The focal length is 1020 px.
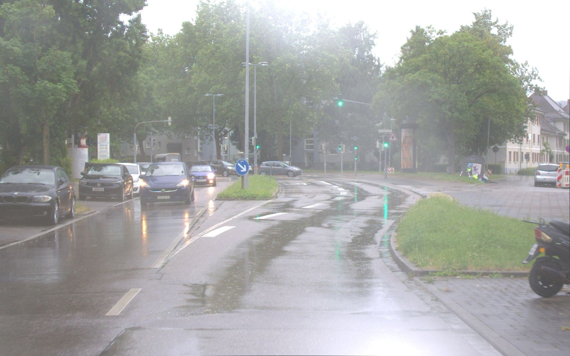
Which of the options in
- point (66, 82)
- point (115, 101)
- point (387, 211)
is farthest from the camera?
point (387, 211)

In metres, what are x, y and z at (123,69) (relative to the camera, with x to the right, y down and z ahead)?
(-9.59, -6.29, 61.22)

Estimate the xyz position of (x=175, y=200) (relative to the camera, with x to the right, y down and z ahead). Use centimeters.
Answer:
(-363, 88, 3413)

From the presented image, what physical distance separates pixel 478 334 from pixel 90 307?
3.98 meters

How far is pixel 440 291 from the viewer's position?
39.0ft

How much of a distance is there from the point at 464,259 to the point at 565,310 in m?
3.21

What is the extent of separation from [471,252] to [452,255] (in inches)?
24.9

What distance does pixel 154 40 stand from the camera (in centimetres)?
5968

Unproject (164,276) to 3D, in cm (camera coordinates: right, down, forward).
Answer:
(-152, 130, 1301)

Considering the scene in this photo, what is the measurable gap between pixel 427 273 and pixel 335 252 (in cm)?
397

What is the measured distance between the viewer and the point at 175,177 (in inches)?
1360

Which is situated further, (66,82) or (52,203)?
(66,82)

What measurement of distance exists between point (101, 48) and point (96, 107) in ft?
11.9

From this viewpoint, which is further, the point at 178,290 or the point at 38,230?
the point at 38,230

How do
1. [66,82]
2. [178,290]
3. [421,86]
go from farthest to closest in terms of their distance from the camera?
[421,86]
[66,82]
[178,290]

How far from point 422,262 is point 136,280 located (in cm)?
400

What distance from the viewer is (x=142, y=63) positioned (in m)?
60.1

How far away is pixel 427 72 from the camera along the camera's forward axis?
71215mm

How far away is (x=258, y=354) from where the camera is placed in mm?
8012

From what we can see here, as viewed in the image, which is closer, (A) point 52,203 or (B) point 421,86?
(A) point 52,203

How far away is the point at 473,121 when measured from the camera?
74604 millimetres

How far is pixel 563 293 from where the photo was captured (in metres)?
11.0

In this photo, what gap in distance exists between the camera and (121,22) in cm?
6073
